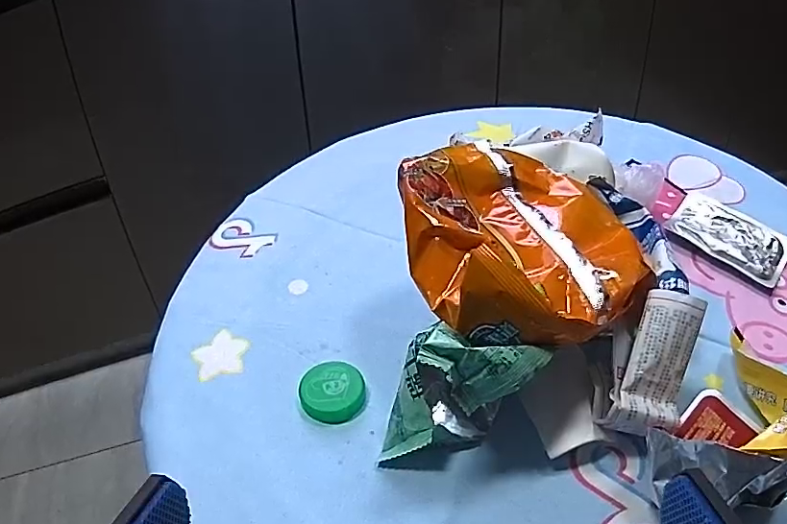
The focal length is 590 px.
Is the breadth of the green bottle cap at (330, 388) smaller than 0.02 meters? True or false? false
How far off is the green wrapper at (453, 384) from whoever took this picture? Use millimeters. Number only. 255
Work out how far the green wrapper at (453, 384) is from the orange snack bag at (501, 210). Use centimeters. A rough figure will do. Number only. 11
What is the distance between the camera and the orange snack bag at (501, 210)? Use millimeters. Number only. 322
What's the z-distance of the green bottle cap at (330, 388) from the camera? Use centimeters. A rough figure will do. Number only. 32
